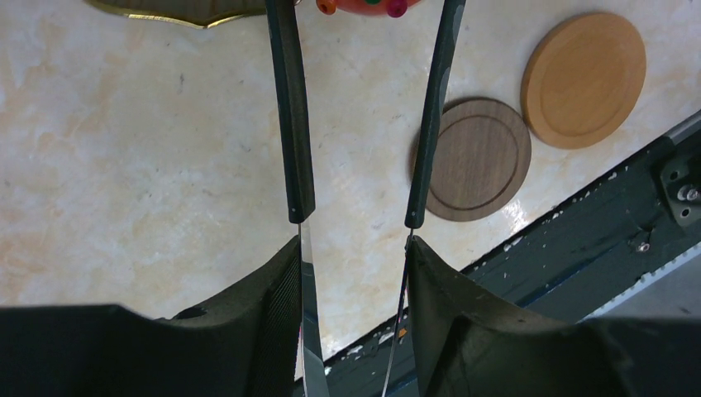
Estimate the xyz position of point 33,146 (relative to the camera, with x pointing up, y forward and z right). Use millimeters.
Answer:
(30, 206, -189)

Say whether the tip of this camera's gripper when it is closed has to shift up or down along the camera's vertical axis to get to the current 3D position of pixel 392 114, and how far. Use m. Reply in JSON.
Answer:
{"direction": "up", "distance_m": 0.074}

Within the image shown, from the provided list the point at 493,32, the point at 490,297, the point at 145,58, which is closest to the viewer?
the point at 490,297

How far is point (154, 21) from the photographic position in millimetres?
194

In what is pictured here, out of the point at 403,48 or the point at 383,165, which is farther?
the point at 383,165

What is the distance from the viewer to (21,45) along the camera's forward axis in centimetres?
18.8

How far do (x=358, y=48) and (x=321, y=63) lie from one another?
0.024m

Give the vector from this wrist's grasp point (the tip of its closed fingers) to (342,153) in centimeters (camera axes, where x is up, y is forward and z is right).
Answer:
(4.9, 9.0, -0.9)

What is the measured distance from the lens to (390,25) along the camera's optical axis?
8.45 inches

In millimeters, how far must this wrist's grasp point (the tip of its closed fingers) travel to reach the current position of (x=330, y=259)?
121

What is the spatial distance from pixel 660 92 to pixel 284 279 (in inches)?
12.21

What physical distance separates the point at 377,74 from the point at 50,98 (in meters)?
0.189

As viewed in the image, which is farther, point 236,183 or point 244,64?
point 236,183

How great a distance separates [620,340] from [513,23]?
0.241 metres

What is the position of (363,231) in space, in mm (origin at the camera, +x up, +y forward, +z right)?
(-24, 262, 5)

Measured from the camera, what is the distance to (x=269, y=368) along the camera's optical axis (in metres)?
0.081

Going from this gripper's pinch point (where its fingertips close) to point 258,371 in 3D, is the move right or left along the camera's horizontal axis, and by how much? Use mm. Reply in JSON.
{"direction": "left", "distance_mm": 20}

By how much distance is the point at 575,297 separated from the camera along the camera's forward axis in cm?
31.5

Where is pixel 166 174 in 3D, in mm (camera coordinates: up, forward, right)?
(15, 225, -120)

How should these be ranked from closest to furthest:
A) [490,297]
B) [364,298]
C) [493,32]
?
[490,297] → [493,32] → [364,298]

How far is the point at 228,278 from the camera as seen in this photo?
0.258 meters

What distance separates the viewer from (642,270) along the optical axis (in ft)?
1.035

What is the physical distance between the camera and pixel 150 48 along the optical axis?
0.198 m

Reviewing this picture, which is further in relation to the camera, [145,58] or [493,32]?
[493,32]

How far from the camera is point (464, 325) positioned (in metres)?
0.070

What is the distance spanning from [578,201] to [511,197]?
6.4 cm
